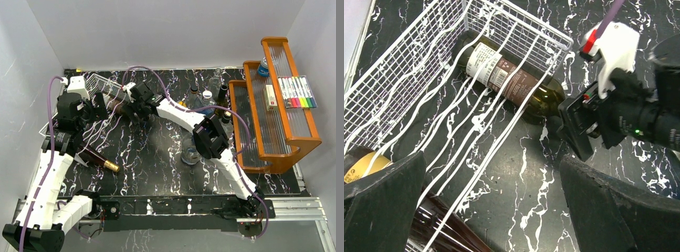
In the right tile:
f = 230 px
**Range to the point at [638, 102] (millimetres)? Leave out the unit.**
268

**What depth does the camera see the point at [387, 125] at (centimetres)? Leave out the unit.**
40.6

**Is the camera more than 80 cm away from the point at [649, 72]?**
No.

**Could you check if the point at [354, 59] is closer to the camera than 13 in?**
No.

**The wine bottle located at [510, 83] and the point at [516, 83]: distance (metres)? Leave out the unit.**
0.012

